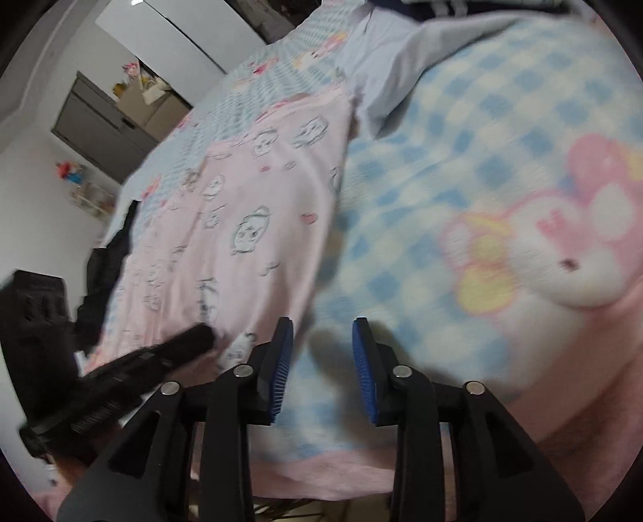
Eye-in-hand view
I want to know how far the checked blanket at column 442, row 200 is from the camera.
11.0 centimeters
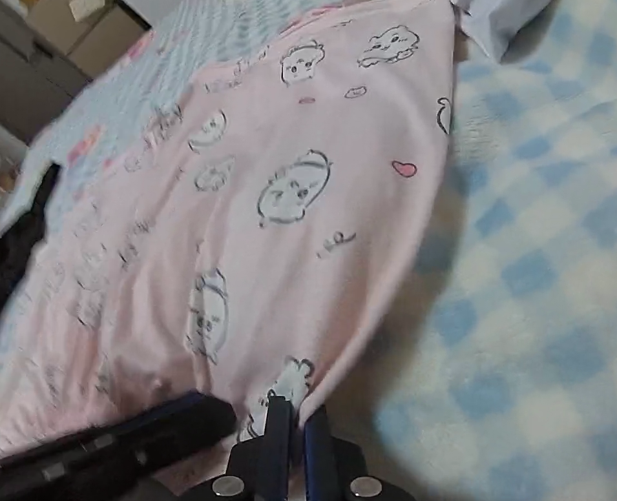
I want to know how far point column 8, row 315 is from the camera.
42.0 centimeters
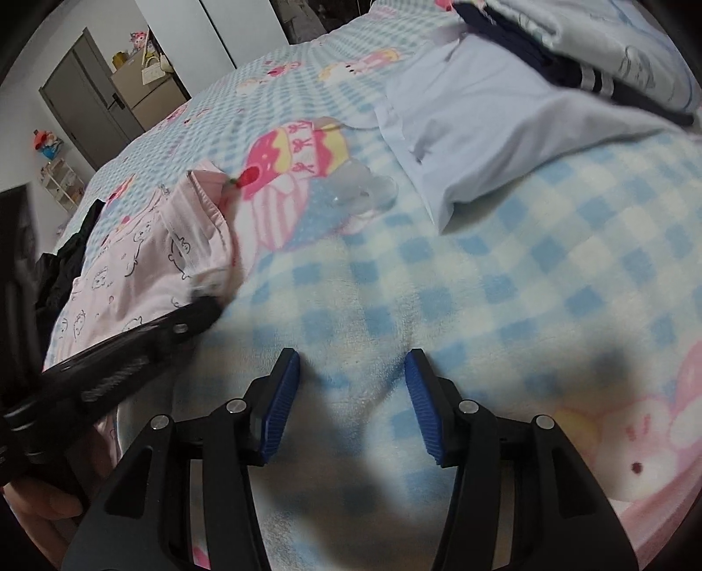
I want to know how far the checked blanket at column 505, row 272 is from the camera.
10.8 centimeters
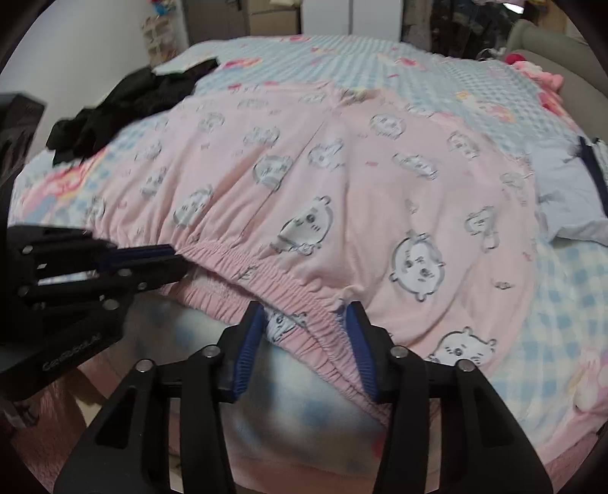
I want to know how far the waistband at column 288, row 288 is from the camera.
12.3 centimeters
